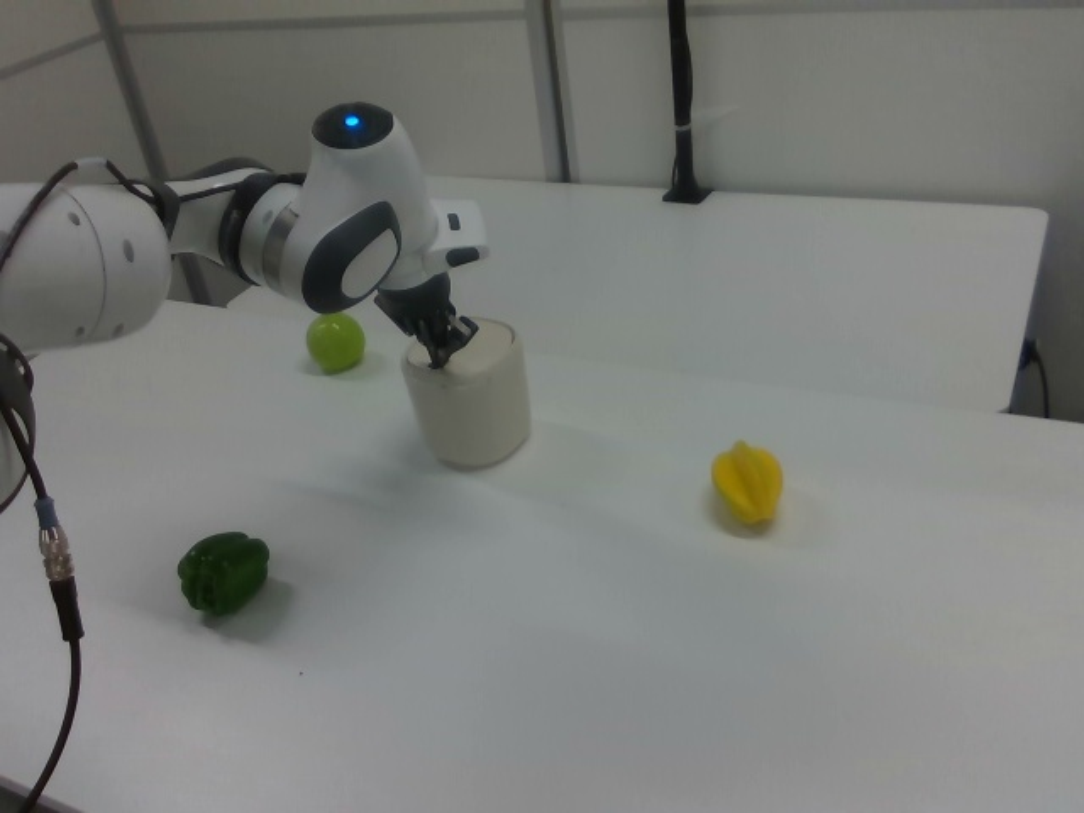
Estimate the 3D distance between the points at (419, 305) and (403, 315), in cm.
2.3
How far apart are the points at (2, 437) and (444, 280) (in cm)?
54.3
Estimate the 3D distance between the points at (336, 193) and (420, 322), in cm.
23.8
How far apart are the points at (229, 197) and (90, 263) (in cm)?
25.6
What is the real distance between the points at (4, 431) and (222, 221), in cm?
37.3
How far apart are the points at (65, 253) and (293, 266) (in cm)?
24.2
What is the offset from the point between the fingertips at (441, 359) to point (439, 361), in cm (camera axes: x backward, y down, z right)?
1.5, 0.3, 0.0
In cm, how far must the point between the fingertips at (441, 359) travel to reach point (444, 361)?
2.0
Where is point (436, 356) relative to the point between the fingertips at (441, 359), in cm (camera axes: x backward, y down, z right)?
2.6, -0.3, -0.3
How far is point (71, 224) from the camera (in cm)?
64.5
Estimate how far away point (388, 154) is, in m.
0.87
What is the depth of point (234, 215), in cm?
88.4
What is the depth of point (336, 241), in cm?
86.0
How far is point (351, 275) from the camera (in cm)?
87.8
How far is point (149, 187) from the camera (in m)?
0.82
